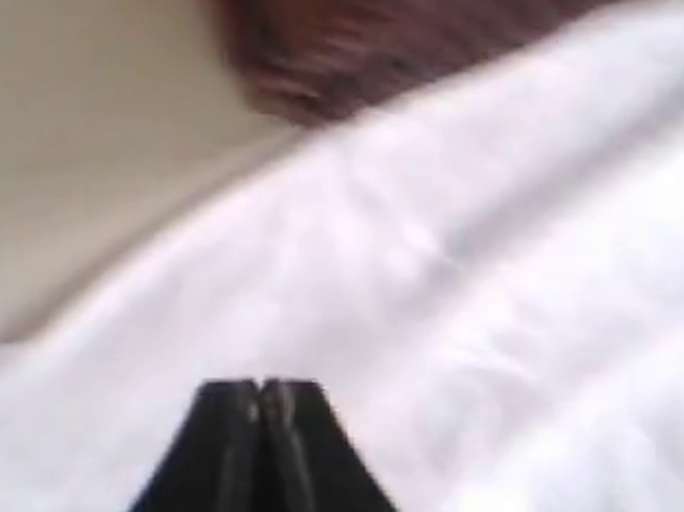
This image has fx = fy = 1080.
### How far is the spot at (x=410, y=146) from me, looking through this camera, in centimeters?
around 28.1cm

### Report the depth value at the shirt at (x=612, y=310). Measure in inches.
around 11.6in

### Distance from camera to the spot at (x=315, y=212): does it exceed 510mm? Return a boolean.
false

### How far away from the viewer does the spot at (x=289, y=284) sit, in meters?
around 0.273m

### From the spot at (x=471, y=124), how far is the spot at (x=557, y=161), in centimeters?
around 2.5cm

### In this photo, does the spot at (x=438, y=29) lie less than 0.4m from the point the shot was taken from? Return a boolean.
true

